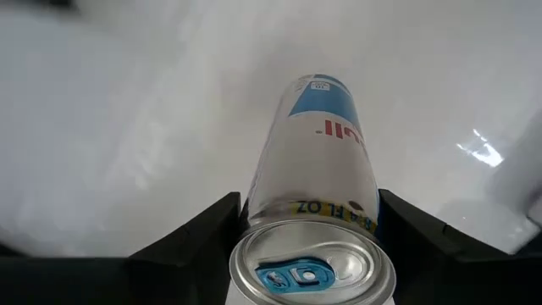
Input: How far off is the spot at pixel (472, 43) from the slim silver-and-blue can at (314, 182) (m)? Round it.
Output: 0.22 metres
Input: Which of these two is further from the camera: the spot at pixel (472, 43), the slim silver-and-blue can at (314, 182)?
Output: the spot at pixel (472, 43)
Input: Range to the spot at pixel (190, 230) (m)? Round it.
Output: 0.07 metres
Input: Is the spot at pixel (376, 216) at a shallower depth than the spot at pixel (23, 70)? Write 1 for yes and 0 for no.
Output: 1
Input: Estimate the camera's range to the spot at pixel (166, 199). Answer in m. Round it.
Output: 0.26 metres
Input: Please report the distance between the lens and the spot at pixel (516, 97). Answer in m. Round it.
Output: 0.23 metres
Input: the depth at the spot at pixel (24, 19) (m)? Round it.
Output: 0.21 metres
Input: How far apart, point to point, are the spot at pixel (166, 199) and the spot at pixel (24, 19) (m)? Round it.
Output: 0.18 metres
